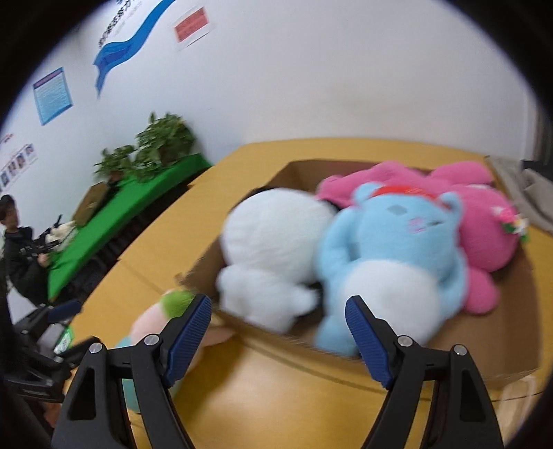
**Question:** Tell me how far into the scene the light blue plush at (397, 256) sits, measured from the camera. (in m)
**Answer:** 0.166

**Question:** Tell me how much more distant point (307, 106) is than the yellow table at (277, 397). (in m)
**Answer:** 0.529

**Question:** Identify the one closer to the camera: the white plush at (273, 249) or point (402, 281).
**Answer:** point (402, 281)

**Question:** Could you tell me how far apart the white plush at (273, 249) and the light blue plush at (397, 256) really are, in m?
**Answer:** 0.130

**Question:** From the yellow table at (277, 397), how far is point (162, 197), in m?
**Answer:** 1.193

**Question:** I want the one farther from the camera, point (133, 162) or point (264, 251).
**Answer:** point (133, 162)

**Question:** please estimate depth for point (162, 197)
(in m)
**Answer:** 1.099

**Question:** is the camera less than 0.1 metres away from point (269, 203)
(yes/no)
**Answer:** No.

